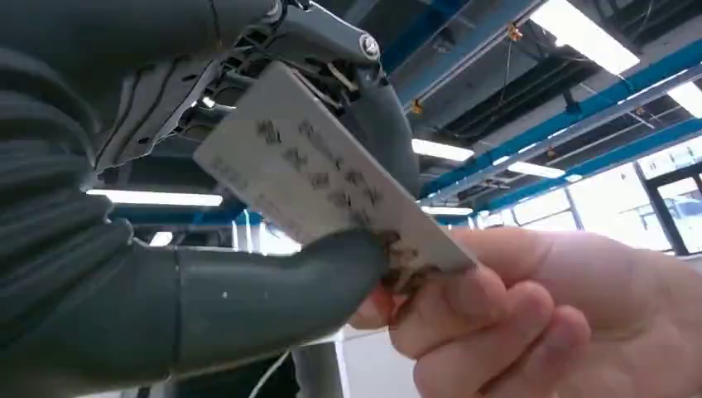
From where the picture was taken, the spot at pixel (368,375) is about 394mm away.
